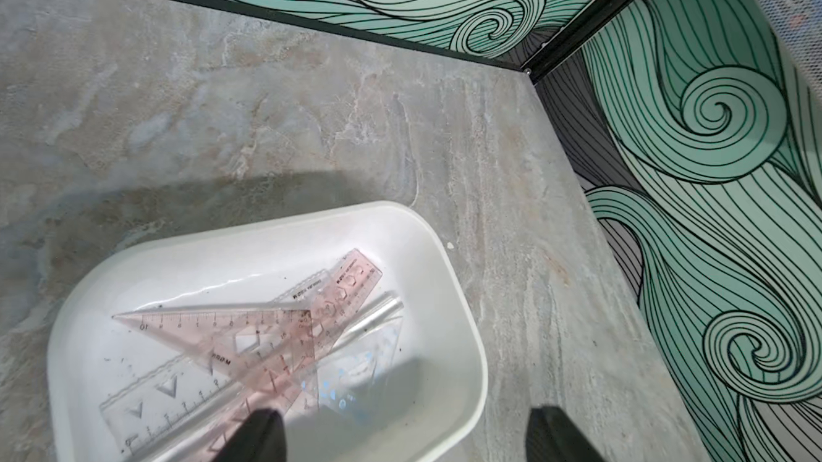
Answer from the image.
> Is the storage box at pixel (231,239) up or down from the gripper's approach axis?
Move the gripper down.
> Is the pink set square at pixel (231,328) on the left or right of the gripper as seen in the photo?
Hmm, left.
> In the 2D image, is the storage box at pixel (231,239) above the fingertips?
Yes.
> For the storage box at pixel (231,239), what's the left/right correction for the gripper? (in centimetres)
Maybe 10.5 centimetres to the left.
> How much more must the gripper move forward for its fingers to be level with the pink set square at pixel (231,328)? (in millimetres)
Roughly 151 millimetres.
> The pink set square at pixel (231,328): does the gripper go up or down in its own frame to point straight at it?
You'd move down.
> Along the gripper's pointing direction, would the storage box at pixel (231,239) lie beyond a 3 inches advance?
Yes.
